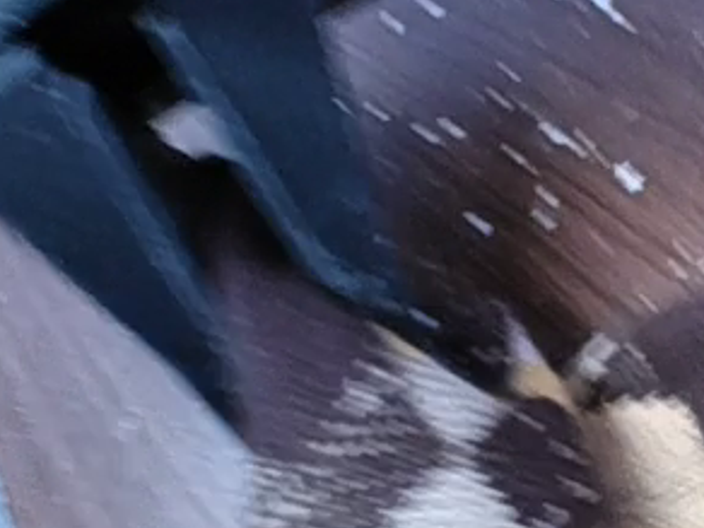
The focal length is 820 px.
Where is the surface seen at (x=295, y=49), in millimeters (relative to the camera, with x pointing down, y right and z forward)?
(-26, -7, 97)

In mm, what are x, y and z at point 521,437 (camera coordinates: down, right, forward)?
(20, 19, 90)

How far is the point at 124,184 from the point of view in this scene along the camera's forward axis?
0.313 feet

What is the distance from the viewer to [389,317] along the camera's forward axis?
0.101 meters

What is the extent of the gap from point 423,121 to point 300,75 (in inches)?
2.94

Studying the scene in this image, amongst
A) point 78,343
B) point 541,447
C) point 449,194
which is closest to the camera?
point 541,447

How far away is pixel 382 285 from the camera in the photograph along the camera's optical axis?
0.336 feet

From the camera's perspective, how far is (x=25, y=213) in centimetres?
9.5

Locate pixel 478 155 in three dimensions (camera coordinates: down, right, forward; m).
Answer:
(-0.021, 0.025, 0.158)

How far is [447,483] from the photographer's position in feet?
0.277

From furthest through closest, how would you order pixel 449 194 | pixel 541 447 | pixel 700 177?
pixel 449 194 > pixel 700 177 > pixel 541 447

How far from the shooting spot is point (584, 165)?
0.144 meters

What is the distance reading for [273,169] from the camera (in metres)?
0.100

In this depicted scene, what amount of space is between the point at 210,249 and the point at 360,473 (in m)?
0.035

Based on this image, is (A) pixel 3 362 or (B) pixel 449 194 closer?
(B) pixel 449 194

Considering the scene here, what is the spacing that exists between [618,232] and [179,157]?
0.245 ft

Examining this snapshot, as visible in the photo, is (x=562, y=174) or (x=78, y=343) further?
(x=78, y=343)

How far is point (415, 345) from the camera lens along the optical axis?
99 mm

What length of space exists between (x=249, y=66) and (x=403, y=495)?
5.3 cm

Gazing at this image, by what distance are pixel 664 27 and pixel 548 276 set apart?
0.055m

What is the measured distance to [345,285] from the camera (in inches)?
4.02
